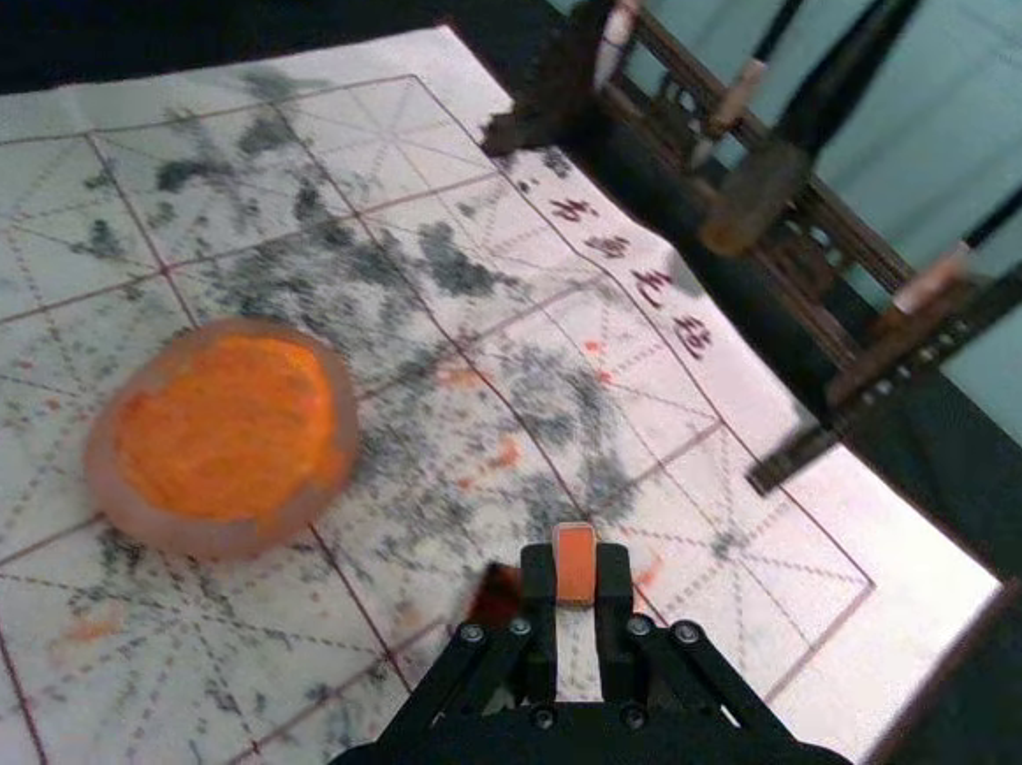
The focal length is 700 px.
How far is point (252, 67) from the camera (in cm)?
41.6
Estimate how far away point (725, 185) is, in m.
0.321
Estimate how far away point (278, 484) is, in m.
0.260
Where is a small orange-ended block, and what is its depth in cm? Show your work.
Pixel: (574, 537)
Edge pixels: (575, 523), (575, 604)
Size in pixels = 604 - 523 = 81 px
Physical size ≈ 1.7 cm
Depth = focal length × physical size / size in pixels = 700 × 1.7 / 81 = 14.7 cm
